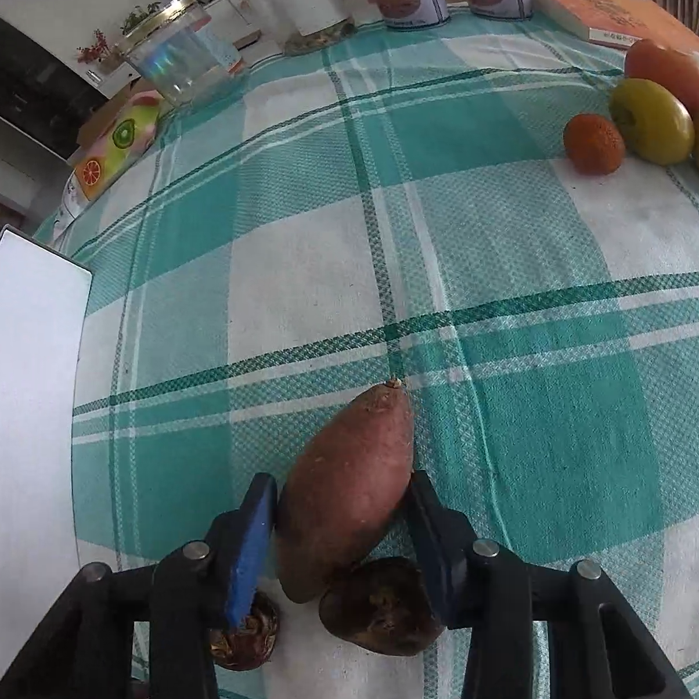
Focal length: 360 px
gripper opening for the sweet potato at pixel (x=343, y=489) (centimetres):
3.4
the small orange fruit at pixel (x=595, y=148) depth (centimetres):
10.1
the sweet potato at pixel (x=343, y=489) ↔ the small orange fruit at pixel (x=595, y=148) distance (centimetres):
17.8
